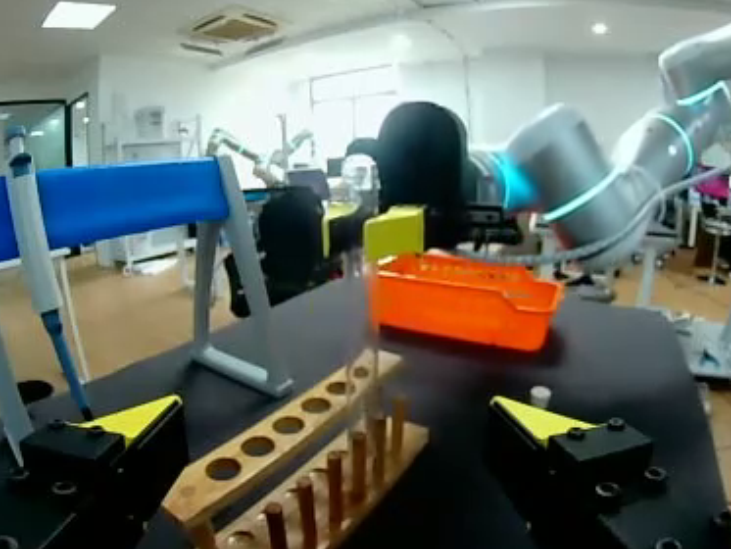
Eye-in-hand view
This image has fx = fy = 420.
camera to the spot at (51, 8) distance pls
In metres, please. Around 2.153 m.
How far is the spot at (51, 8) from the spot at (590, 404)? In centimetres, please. About 403.6 cm, straight-line.
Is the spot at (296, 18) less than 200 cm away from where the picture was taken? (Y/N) N
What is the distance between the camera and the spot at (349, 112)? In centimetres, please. The depth is 587.5 cm.
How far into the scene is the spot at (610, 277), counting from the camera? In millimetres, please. 2805 mm.
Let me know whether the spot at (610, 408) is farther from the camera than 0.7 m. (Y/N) N
